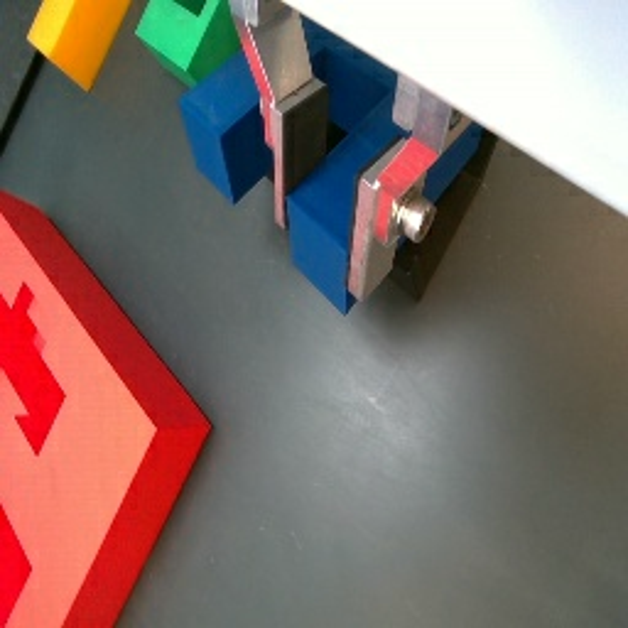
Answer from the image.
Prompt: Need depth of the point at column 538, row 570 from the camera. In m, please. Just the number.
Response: 0.176

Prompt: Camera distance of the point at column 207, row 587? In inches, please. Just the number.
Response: 9.2

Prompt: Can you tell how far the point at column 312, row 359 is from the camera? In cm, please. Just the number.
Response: 22.9

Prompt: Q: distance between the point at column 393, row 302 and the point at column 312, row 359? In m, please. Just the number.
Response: 0.053

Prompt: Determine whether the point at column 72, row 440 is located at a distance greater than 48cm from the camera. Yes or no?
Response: No

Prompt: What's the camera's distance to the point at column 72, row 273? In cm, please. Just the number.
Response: 27.4

